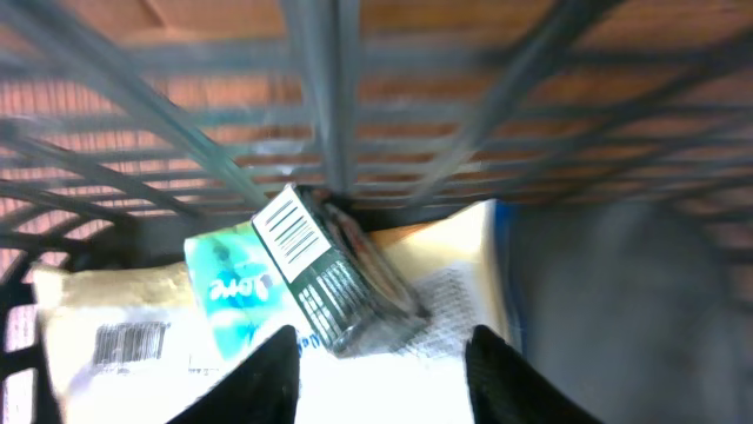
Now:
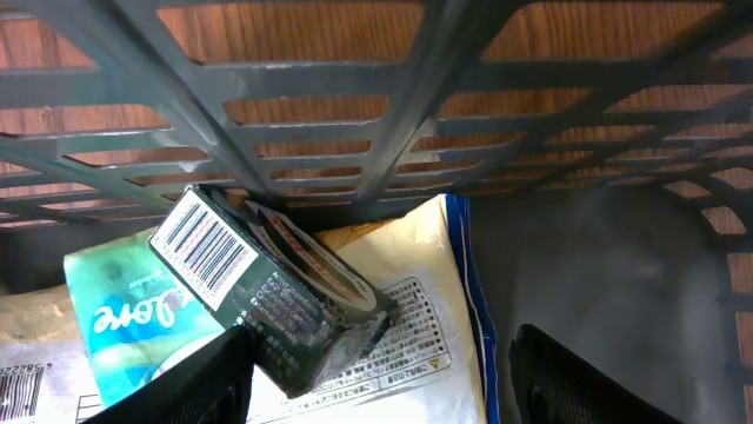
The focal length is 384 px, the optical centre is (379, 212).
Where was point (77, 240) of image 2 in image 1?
[183, 229]
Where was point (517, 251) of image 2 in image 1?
[542, 255]
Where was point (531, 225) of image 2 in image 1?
[554, 233]
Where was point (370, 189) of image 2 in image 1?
[424, 194]
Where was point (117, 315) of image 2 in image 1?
[226, 287]
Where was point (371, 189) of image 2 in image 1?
[424, 194]
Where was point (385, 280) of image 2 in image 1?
[432, 270]
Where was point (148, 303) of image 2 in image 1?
[249, 280]
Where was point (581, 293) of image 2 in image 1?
[600, 296]
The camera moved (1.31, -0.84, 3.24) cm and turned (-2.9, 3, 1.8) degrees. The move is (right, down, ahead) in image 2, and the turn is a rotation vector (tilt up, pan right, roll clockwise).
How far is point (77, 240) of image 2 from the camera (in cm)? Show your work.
In image 1: (183, 229)
Lens distortion: small
Without the rotation = (183, 229) rotated by (2.9, -3, -1.8) degrees = (158, 216)
Parallax in x = 158 - 77 = 81 px
Pixels from centre = 158 - 379 = -221 px
Depth = (focal length * move right - pixels from centre * move ahead) / parallax = (384 * 1.31 - (-221) * 3.24) / 81 = (503.04 - (-716.04)) / 81 = 1219.08 / 81 = 15.1 cm
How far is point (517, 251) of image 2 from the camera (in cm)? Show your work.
In image 1: (542, 255)
Lens distortion: small
Without the rotation = (542, 255) rotated by (2.9, -3, -1.8) degrees = (519, 230)
Parallax in y = 230 - 251 = -21 px
Pixels from centre = 230 - 212 = 18 px
Depth = (focal length * move down - pixels from centre * move ahead) / parallax = (384 * (-0.84) - 18 * 3.24) / (-21) = (-322.56 - 58.32) / (-21) = -380.88 / (-21) = 18.1 cm
